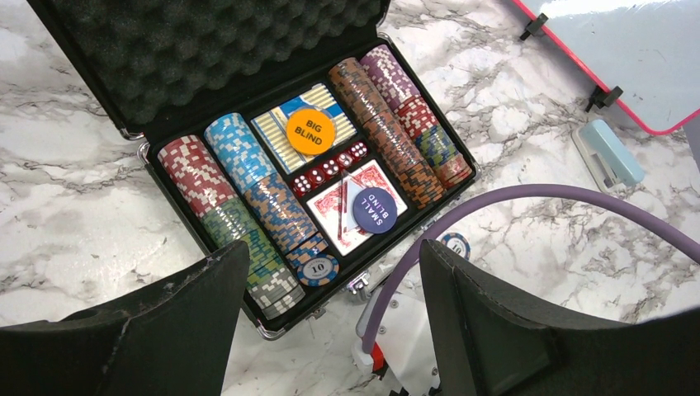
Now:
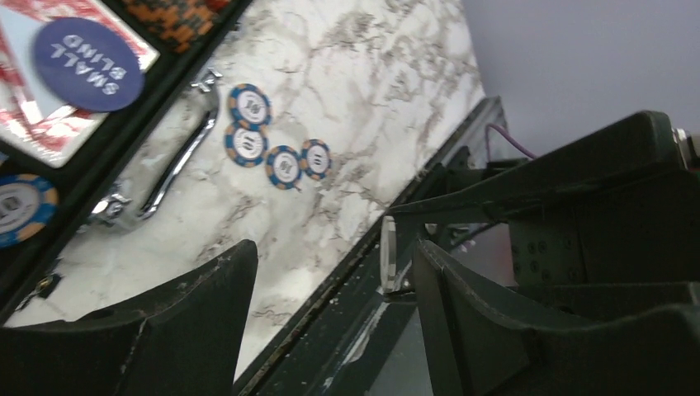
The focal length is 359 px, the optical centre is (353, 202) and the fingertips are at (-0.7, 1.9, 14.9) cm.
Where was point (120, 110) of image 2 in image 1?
[380, 233]
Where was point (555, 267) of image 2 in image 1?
out of view
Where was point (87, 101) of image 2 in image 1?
[367, 226]
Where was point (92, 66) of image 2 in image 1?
[375, 210]
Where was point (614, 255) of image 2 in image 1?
out of view
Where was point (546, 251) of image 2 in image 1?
out of view
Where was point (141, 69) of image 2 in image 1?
[397, 214]
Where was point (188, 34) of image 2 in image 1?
[427, 199]
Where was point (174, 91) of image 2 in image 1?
[410, 229]
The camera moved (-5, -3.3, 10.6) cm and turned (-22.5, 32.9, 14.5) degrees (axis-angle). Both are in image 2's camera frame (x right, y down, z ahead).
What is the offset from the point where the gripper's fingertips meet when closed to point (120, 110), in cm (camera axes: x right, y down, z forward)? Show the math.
Match in image 1: (380, 233)
Lens distortion: small, but there's too little parallax to triangulate reliably
Depth by eye ≈ 20.2 cm
Right of the camera ≈ -13.3 cm
Down from the camera ≈ -5.2 cm
Offset = (right, down, depth) - fingertips = (-13.3, -5.2, 20.2) - (-0.7, 1.9, 14.9) = (-12.6, -7.1, 5.3) cm
Would the fingertips close on that exact spot? no
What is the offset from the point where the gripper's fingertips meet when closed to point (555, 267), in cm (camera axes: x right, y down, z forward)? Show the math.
Match in image 1: out of view, so can't triangulate
Depth by eye ≈ 17.5 cm
Right of the camera ≈ 10.0 cm
Down from the camera ≈ 3.2 cm
Offset = (right, down, depth) - fingertips = (10.0, 3.2, 17.5) - (-0.7, 1.9, 14.9) = (10.7, 1.3, 2.6) cm
Would the fingertips close on that exact spot? no
